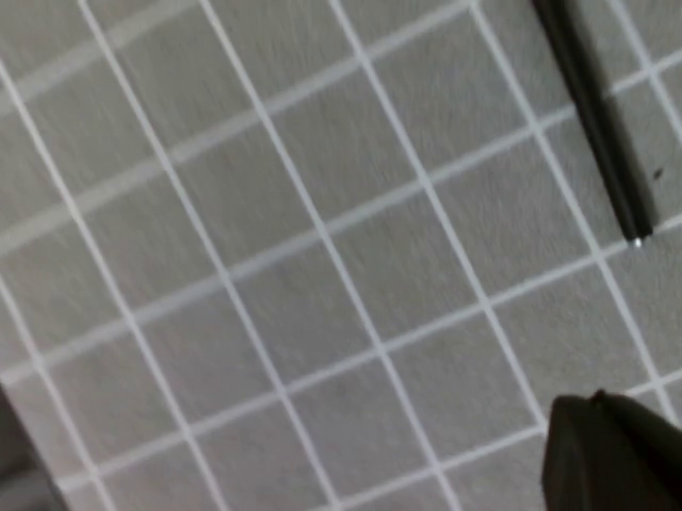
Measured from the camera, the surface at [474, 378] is 21.2 centimeters away.
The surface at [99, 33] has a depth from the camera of 20.6 centimeters.
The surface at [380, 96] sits 20.7 centimeters from the camera.
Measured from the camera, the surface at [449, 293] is 21.2 centimeters away.
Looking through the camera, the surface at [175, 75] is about 21.0 centimeters away.
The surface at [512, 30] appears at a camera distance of 20.5 centimeters.
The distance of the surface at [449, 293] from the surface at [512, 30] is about 8.5 centimeters.
